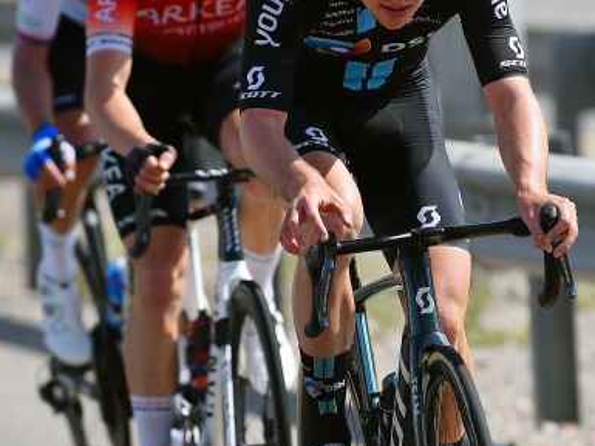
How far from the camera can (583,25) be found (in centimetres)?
4719

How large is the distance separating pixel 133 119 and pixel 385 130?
1.40m

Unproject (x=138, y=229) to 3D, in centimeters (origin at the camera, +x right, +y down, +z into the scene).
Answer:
(-43, 2, 1234)

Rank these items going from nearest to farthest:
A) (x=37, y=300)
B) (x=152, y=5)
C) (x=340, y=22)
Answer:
1. (x=340, y=22)
2. (x=152, y=5)
3. (x=37, y=300)

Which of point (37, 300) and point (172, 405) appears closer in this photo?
point (172, 405)

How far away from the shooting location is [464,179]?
53.5ft

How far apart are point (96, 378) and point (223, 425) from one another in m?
2.35

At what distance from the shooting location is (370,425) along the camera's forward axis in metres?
10.6

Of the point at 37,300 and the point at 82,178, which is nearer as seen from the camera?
the point at 82,178

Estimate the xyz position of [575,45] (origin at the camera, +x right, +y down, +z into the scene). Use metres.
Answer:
(1.51, -0.97, 24.73)

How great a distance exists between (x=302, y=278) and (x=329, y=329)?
0.85 feet

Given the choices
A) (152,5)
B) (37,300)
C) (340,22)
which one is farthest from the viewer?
(37,300)

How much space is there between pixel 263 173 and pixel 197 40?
2605 millimetres

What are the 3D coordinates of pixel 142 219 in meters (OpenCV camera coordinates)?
(-0.41, -0.01, 12.25)

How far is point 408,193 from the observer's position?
35.2 feet

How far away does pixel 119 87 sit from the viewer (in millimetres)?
12160

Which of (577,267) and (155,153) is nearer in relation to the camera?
(155,153)

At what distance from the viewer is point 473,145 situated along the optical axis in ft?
54.5

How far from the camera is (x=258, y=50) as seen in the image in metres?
10.4

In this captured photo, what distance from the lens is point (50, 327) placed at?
1495cm

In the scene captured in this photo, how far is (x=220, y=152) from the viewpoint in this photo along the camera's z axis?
13255mm

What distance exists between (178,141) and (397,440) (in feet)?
10.4

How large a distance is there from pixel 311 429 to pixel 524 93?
40.7 inches
